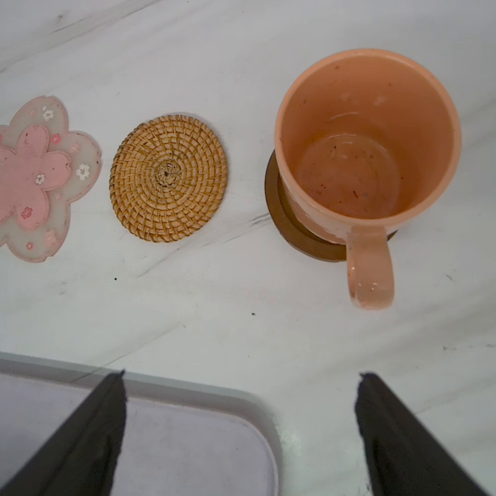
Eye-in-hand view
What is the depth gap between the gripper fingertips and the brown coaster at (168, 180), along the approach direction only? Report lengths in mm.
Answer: Estimated 209 mm.
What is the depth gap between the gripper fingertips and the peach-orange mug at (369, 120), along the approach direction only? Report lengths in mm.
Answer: Estimated 169 mm.
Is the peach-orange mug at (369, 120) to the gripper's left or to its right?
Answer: Right.
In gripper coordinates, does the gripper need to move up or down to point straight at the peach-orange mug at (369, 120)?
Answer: Shift up.
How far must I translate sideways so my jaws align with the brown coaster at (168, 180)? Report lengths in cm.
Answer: Just about 6.4 cm left.
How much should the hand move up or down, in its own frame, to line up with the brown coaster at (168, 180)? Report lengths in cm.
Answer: Shift 2.6 cm down.
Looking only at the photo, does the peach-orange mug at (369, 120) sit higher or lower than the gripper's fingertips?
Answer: In the photo, the peach-orange mug at (369, 120) appears higher than the gripper's fingertips.
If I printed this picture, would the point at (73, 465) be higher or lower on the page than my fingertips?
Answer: In the picture, the point at (73, 465) appears lower than the fingertips.
